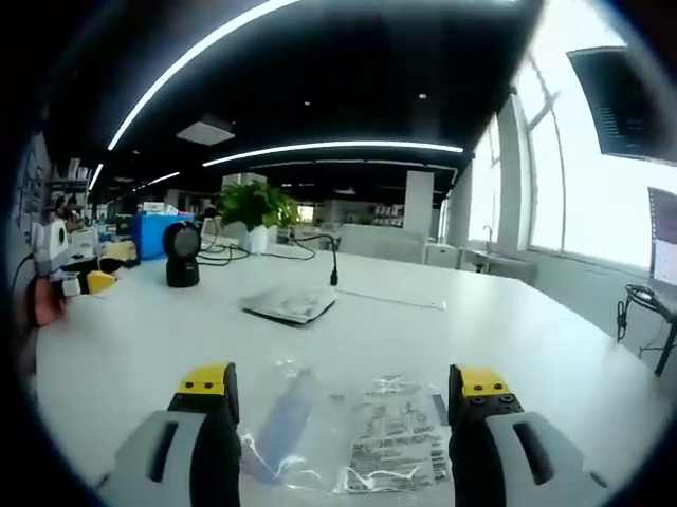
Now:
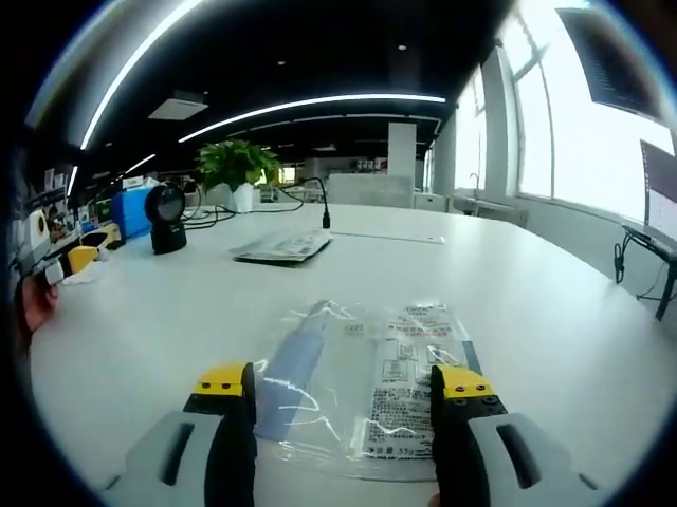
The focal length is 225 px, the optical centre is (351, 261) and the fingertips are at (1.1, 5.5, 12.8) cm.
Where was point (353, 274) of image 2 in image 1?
[349, 341]
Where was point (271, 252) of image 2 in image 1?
[276, 310]
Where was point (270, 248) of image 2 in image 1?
[276, 305]
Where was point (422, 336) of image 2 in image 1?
[394, 396]
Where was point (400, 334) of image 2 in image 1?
[375, 398]
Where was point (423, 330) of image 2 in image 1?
[395, 391]
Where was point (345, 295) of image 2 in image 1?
[338, 364]
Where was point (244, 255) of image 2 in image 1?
[251, 307]
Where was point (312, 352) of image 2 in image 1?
[302, 414]
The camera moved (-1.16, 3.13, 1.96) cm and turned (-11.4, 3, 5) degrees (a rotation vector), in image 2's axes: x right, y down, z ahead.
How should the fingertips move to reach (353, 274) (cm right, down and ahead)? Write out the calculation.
Match in image 1: (349, 341)
Lens distortion: too large to triangulate
Depth by eye ≈ 26.8 cm
Right of the camera = (x − centre x) × depth ÷ focal length = (353 − 351) × 26.8 ÷ 225 = 0.2 cm
Down from the camera = (y − centre y) × depth ÷ focal length = (274 − 261) × 26.8 ÷ 225 = 1.5 cm
From the fingertips = (right, down, depth) − fingertips = (0.2, 1.5, 26.8) − (1.1, 5.5, 12.8) = (-0.9, -4.0, 14.0) cm
Between the fingers? no
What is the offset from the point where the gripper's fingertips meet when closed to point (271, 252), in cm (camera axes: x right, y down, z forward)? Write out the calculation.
Match in image 1: (276, 310)
Lens distortion: too large to triangulate
Depth by eye ≈ 29.8 cm
Right of the camera ≈ -11.2 cm
Down from the camera ≈ -1.1 cm
From the fingertips = (right, down, depth) − fingertips = (-11.2, -1.1, 29.8) − (1.1, 5.5, 12.8) = (-12.3, -6.6, 17.0) cm
Between the fingers? no
